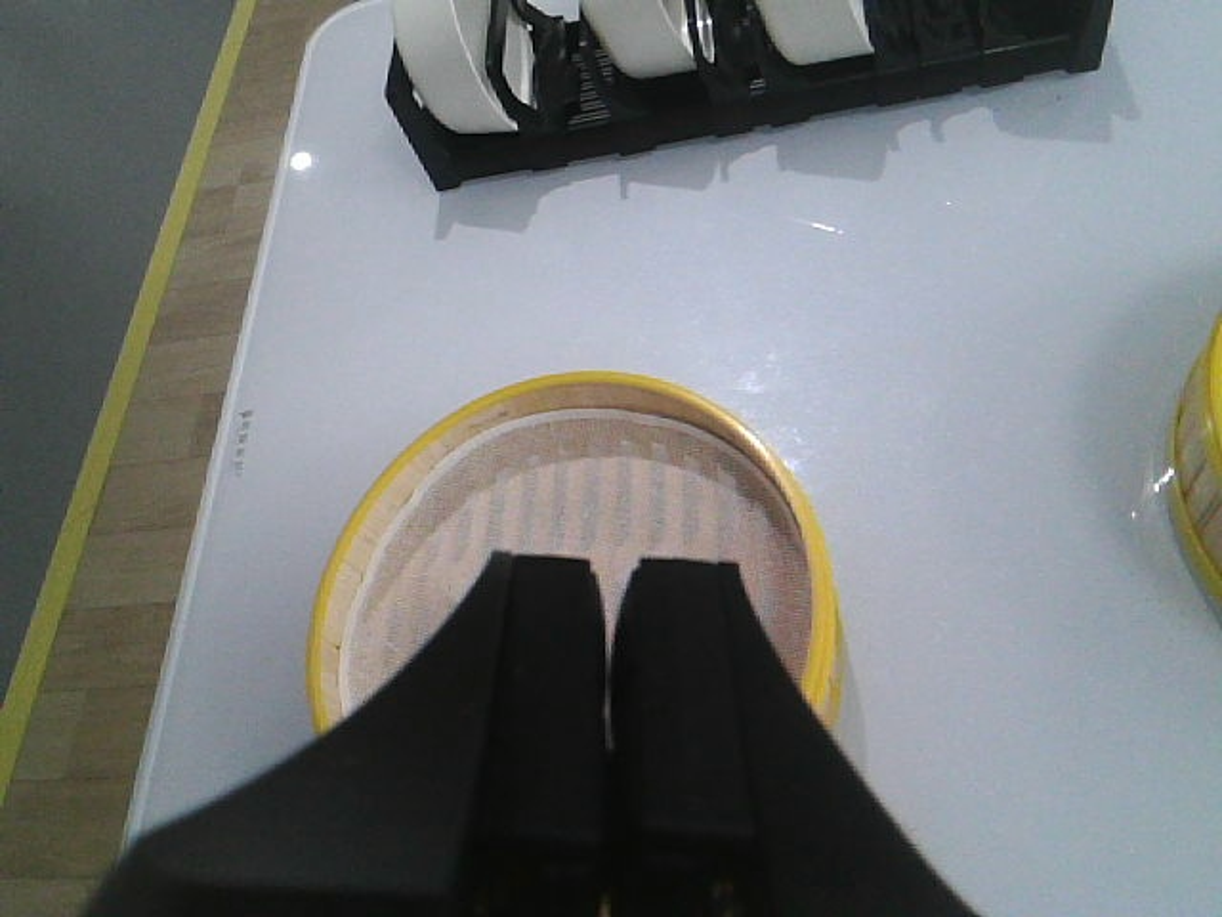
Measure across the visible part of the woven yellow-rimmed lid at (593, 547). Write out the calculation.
Real size ≈ 21.5 cm
Edge pixels: (334, 552), (823, 544)
Size in the image = √((823 − 334)² + (552 − 544)²) = 489 px
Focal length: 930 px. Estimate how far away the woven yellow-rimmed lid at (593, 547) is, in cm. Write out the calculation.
Depth = focal length × real size / size in the image = 930 × 21.5 / 489 = 40.9 cm
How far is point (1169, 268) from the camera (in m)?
0.460
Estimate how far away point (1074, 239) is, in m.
0.481
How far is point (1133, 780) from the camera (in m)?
0.355
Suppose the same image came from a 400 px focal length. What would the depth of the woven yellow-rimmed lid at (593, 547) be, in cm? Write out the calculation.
Depth = focal length × real size / size in the image = 400 × 21.5 / 489 = 17.6 cm
